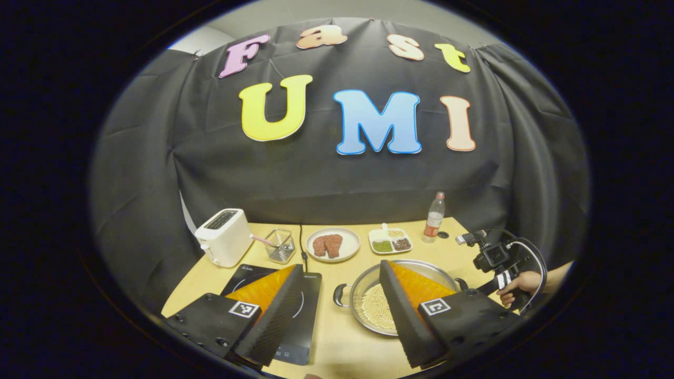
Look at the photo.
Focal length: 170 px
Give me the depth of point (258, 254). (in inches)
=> ~23.8 inches
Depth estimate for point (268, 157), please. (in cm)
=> ~68.0 centimeters
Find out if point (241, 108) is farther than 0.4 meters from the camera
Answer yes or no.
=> yes
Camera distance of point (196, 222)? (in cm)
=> ~83.6 centimeters
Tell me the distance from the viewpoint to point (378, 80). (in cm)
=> ~53.9 centimeters
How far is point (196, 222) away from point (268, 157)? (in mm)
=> ~796 millimeters
